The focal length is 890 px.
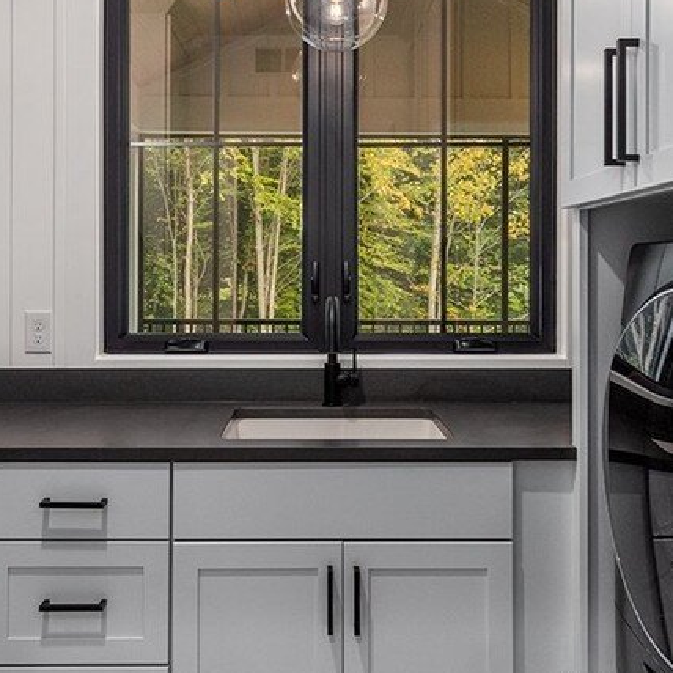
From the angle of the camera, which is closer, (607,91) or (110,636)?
(607,91)

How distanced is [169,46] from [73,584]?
1437 millimetres

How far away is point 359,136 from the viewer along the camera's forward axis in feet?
8.02

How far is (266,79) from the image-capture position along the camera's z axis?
242 cm

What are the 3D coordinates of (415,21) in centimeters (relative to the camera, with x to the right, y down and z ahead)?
(22, -87, 244)

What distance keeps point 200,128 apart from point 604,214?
1161 millimetres

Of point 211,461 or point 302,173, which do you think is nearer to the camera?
point 211,461

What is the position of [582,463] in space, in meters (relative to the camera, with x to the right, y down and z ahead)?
(0.48, 0.25, 1.82)

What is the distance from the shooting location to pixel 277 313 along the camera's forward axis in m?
2.46

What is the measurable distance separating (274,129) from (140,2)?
512 mm

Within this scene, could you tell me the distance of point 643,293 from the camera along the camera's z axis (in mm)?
1549

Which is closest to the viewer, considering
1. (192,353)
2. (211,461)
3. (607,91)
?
(607,91)

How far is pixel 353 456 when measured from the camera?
1.81 m

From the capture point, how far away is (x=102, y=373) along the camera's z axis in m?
2.34

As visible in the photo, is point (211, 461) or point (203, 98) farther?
point (203, 98)

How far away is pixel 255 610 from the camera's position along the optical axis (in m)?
1.86

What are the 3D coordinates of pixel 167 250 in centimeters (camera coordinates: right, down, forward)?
(-47, -24, 243)

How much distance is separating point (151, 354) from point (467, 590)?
3.37 ft

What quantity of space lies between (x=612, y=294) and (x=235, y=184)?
1.11m

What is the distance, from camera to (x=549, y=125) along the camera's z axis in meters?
2.49

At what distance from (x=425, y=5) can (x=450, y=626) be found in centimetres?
161

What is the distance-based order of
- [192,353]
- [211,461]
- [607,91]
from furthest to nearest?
1. [192,353]
2. [211,461]
3. [607,91]

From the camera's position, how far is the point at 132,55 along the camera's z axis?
2.38 meters
